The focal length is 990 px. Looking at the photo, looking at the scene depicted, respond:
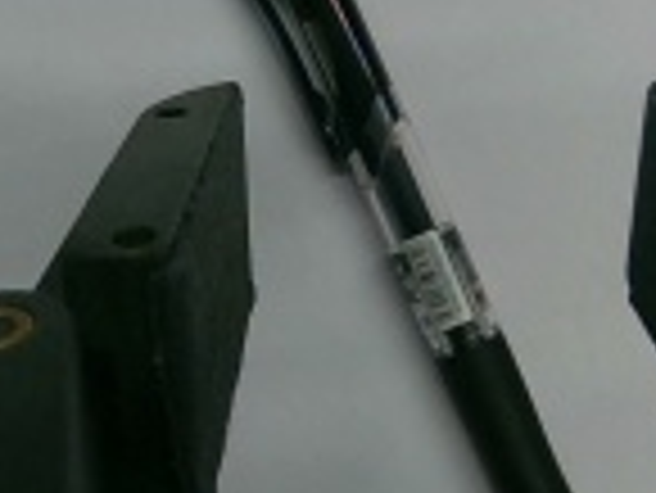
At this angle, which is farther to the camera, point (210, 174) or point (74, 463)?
point (210, 174)

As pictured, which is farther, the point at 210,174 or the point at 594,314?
the point at 594,314

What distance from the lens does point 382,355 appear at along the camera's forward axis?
162 millimetres

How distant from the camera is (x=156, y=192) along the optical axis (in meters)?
0.09

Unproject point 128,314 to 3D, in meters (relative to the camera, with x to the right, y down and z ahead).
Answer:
(-0.016, 0.005, 0.080)

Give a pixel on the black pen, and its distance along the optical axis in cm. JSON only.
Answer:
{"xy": [413, 228], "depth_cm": 15.8}

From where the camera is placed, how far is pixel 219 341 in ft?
0.32

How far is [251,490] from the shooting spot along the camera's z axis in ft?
0.51

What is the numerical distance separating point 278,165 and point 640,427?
0.08 meters

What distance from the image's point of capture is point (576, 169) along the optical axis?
0.564ft

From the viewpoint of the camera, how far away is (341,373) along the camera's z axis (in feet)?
0.53

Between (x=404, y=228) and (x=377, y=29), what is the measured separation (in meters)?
0.04

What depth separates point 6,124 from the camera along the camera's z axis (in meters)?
0.15

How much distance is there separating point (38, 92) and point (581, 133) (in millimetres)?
92

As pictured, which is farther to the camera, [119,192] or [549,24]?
[549,24]

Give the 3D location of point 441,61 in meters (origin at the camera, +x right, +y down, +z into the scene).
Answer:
(0.020, -0.032, 0.169)

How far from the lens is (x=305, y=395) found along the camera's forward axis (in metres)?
0.16

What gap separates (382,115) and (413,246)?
22 millimetres
